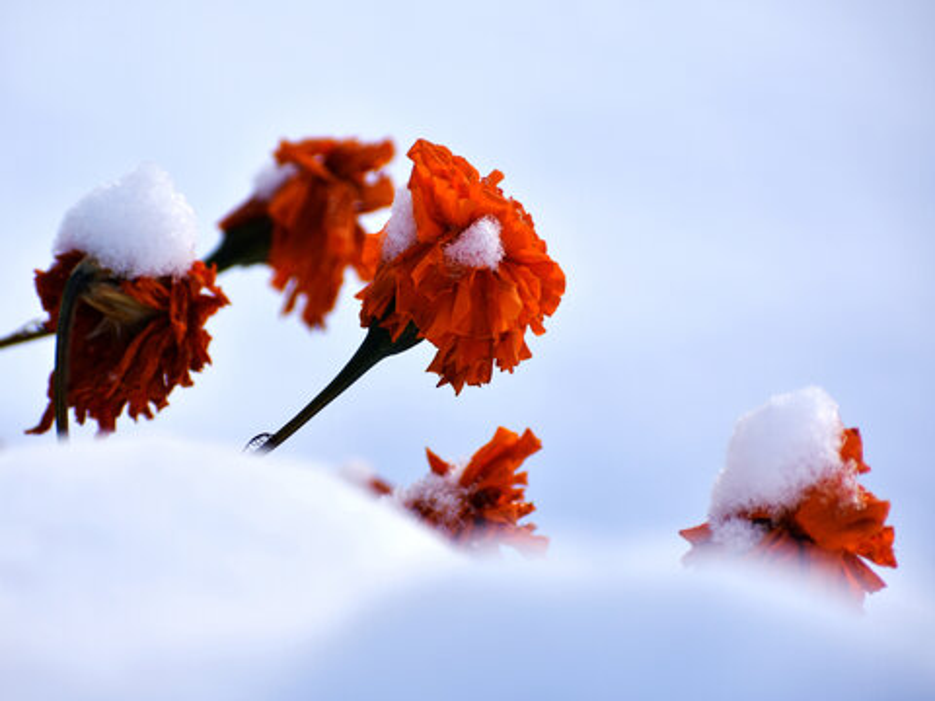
Q: Distance of the snow clump @ [133, 226] from the lens in inches?
A: 12.9 inches
Q: From the camera, how far is point [528, 592] in inches?
A: 8.1 inches
Q: What's the as-the-crow-flies distance from the orange marigold flower @ [462, 269] to the snow clump @ [133, 226] in inches?
A: 3.0 inches
Q: 20 inches — is the orange marigold flower @ [462, 269] closer than that to the camera?
A: yes
Q: Point [873, 575] and point [197, 516]: which one is nearer to the camera?
A: point [197, 516]
